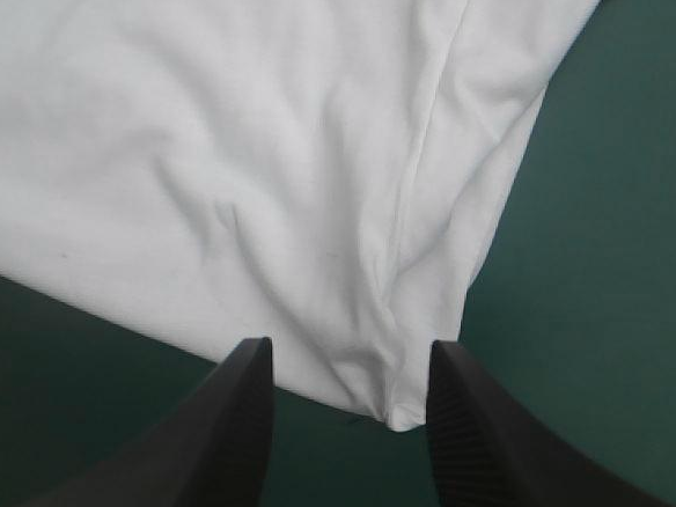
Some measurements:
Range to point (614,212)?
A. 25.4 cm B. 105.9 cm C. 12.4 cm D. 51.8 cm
A. 25.4 cm
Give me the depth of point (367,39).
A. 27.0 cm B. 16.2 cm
A. 27.0 cm
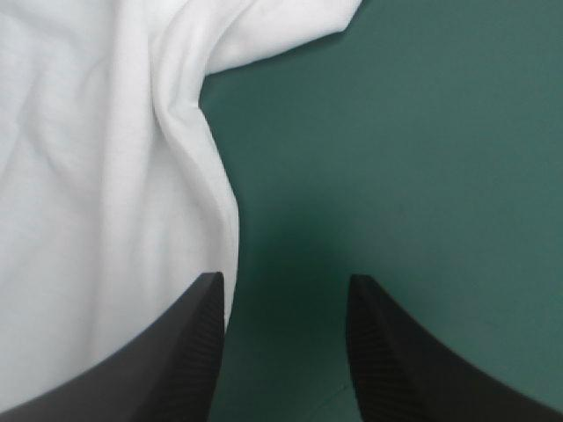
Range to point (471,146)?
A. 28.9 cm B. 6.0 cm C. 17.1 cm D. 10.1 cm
C. 17.1 cm
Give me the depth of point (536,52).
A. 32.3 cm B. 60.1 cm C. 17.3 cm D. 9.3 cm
C. 17.3 cm
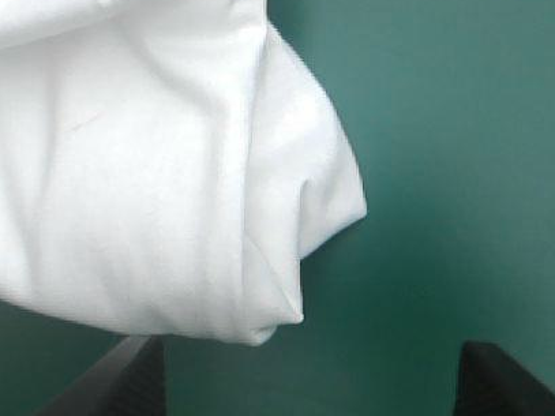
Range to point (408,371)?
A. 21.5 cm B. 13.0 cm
A. 21.5 cm
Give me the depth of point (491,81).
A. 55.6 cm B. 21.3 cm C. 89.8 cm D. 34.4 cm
B. 21.3 cm
